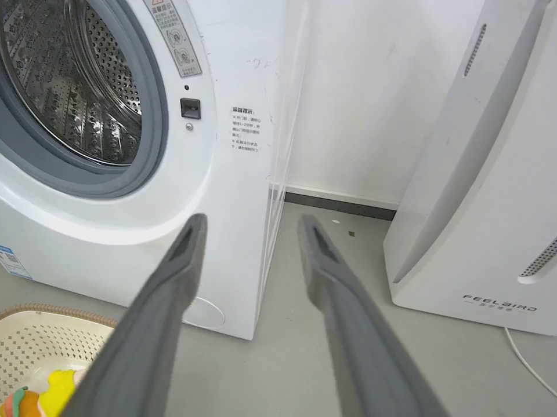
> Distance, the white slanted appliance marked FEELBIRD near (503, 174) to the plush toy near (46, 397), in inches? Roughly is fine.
31 inches
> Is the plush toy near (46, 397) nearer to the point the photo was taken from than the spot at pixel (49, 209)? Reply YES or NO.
YES
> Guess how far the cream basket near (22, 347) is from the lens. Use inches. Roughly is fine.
18 inches
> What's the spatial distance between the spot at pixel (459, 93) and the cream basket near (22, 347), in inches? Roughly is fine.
36 inches
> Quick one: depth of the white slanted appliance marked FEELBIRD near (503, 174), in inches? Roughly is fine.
18 inches
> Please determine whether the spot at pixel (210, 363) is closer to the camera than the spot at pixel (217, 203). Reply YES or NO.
NO
